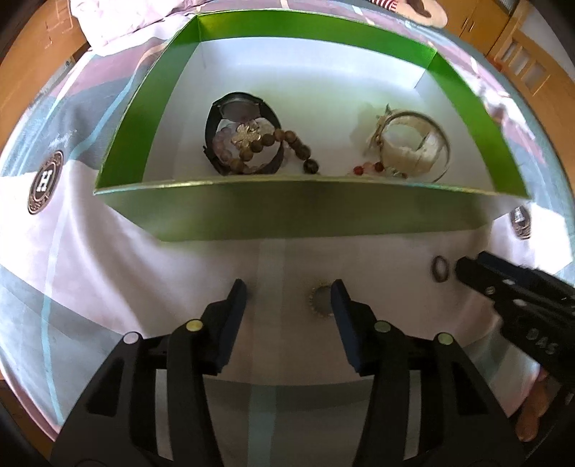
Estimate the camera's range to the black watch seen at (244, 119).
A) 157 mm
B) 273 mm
A
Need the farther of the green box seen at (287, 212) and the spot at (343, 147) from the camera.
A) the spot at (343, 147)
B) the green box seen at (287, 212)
A
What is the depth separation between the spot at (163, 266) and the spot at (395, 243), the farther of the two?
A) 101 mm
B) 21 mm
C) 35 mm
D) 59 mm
B
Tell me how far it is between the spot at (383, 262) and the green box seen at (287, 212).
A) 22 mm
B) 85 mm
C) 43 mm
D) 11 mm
B
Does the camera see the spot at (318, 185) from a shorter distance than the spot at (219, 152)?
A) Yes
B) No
A
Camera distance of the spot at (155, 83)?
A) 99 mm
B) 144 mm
A
